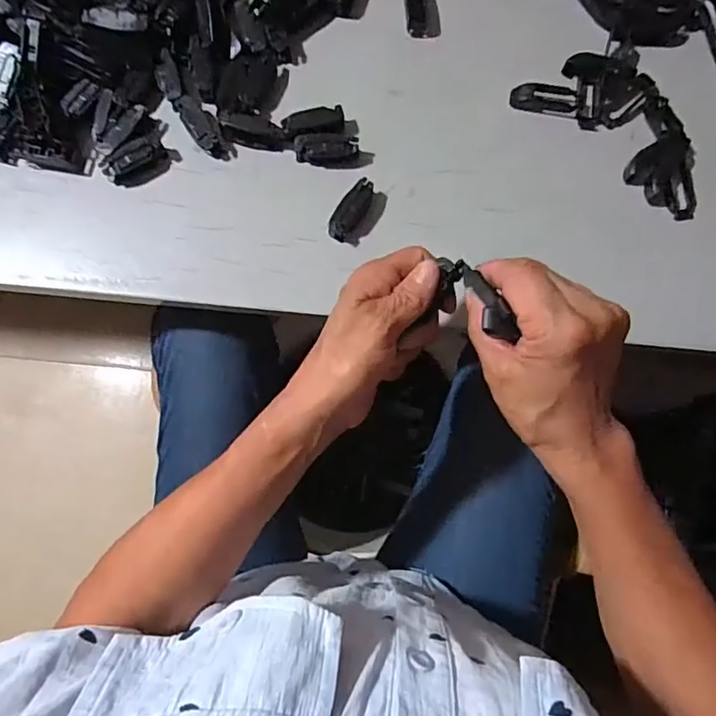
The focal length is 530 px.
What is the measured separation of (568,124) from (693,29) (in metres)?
0.14

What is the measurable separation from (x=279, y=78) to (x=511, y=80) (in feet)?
0.62

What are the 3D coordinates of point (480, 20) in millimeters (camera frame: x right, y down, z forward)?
(102, -281, 444)

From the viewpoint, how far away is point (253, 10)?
1.372 ft

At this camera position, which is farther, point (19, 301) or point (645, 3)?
point (19, 301)

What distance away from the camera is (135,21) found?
0.40 m

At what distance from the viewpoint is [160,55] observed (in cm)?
41.3

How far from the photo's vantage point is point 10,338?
3.139 ft

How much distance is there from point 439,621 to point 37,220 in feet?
1.34

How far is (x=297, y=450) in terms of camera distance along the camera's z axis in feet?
1.00

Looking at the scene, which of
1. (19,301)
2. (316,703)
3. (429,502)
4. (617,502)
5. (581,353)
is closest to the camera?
(316,703)

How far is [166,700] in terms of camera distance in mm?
214

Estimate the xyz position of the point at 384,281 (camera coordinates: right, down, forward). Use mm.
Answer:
(15, -44, 306)

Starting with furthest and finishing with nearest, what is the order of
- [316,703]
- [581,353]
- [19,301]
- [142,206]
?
[19,301] > [142,206] > [581,353] > [316,703]

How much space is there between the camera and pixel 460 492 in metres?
0.46

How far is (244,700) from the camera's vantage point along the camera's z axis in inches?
8.14

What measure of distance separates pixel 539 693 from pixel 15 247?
45.6 centimetres

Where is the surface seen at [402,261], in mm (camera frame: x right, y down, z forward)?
(27, -58, 320)

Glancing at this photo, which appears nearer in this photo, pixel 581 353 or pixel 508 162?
pixel 581 353

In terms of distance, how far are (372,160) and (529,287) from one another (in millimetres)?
207

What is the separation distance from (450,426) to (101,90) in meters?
0.39

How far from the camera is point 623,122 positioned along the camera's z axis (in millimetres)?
427

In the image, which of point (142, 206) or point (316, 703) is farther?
point (142, 206)
